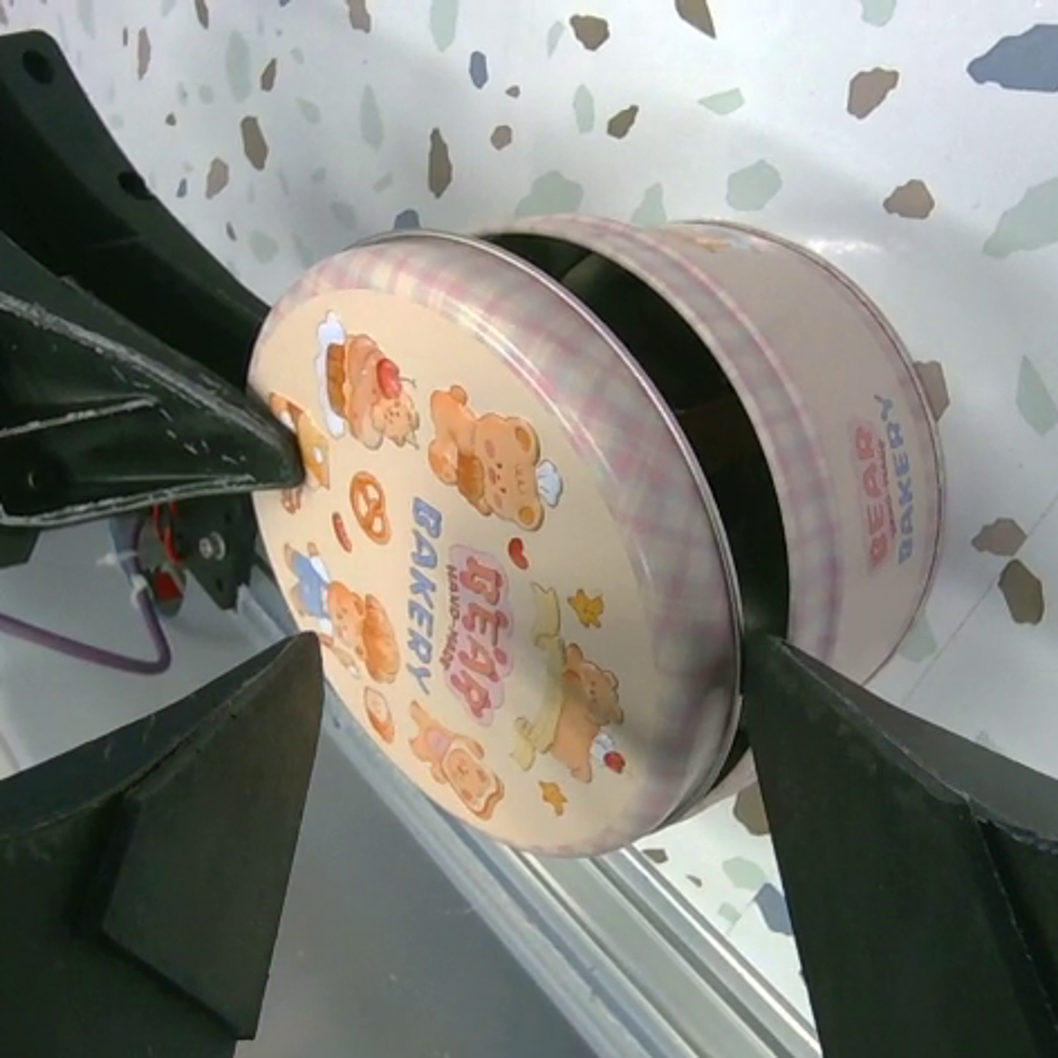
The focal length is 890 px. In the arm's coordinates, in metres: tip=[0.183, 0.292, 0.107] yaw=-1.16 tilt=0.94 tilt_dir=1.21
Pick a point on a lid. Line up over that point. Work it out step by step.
Lid: at (500, 554)
Spot straight below the gripper: (552, 649)
Offset right in the picture ≈ -0.009 m
Offset up in the picture ≈ 0.016 m
Picture right, in the arm's axes = (cos(yaw), sin(yaw)) = (cos(-1.16), sin(-1.16)) = (0.399, -0.917)
Picture up, in the arm's axes = (-sin(yaw), cos(yaw)) = (0.917, 0.399)
Move = offset right · picture right + offset up · picture up = -0.009 · (0.399, -0.917) + 0.016 · (0.917, 0.399) = (0.011, 0.015) m
New position = tip + move = (0.183, 0.292) + (0.011, 0.015) = (0.194, 0.307) m
Length of the move = √(0.011² + 0.015²) = 0.019 m
Lined up to begin with (within 0.02 m)? 0.019 < 0.02, so yes
